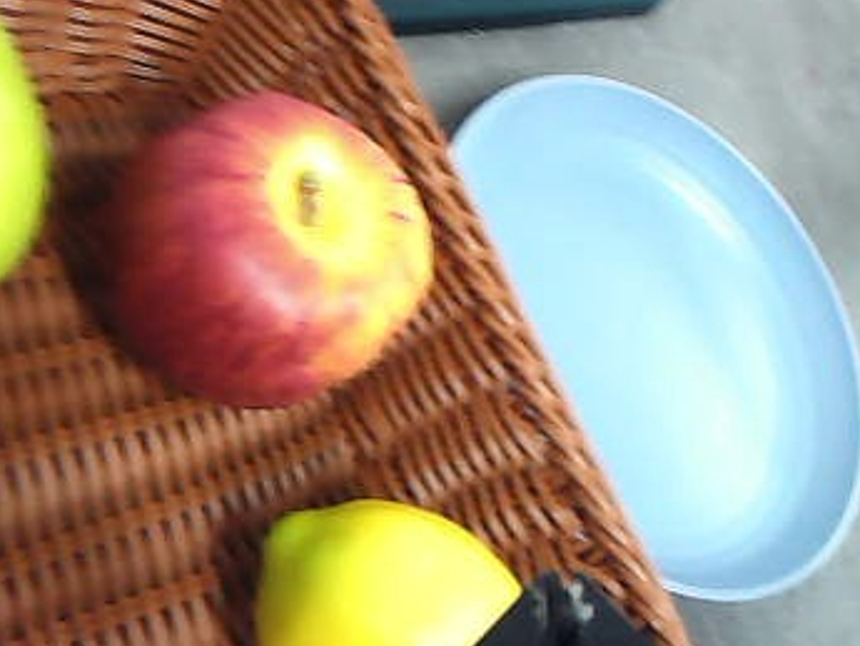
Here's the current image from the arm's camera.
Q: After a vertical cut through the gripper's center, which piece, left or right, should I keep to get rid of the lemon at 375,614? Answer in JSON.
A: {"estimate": "right"}
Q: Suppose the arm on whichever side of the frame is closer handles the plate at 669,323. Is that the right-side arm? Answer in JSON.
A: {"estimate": "yes"}
